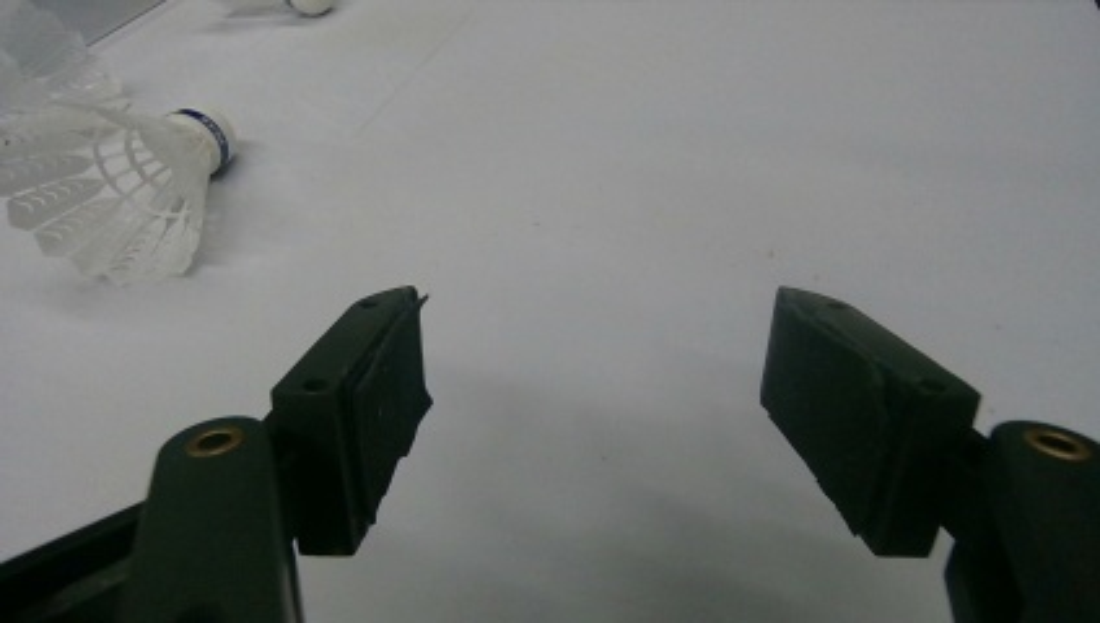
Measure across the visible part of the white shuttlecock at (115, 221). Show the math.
Physical size ~ 5.8 cm
Edge pixels: (114, 281), (118, 113)
Apparent size = sqrt((118 - 114)**2 + (281 - 113)**2) = 168 px
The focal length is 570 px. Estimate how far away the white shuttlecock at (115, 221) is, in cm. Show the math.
Distance = focal length * physical size / apparent size = 570 * 5.8 / 168 = 19.7 cm
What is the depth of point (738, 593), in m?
0.111
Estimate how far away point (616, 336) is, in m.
0.156
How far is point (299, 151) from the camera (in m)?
0.239
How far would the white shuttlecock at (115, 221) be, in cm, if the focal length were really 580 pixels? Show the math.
Distance = focal length * physical size / apparent size = 580 * 5.8 / 168 = 20.0 cm
